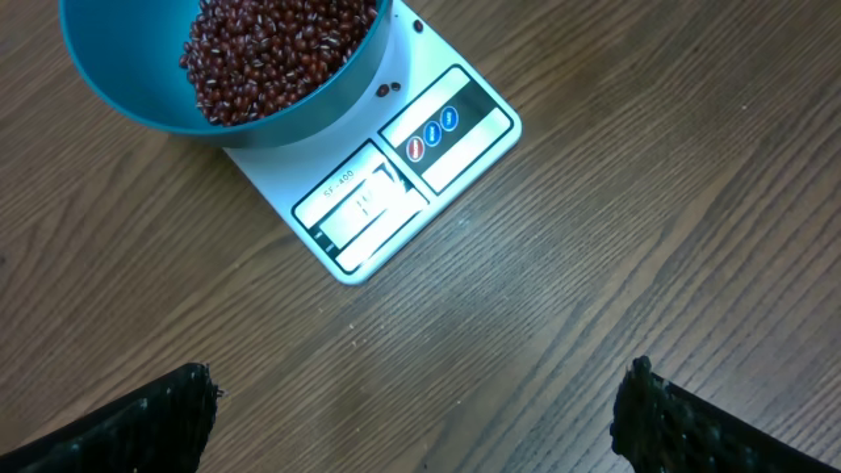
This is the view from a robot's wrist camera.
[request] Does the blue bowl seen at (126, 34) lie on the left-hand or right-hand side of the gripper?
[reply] Left!
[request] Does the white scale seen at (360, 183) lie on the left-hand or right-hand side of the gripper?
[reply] Left!
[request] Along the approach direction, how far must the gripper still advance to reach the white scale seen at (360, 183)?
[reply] 18.2 centimetres from the fingertips.
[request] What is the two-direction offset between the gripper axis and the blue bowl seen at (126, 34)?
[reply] The alignment correction needed for the blue bowl seen at (126, 34) in the end effector's frame is 16.3 centimetres left and 7.0 centimetres up.
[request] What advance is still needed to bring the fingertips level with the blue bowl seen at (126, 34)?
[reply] The blue bowl seen at (126, 34) is 18.8 centimetres ahead.
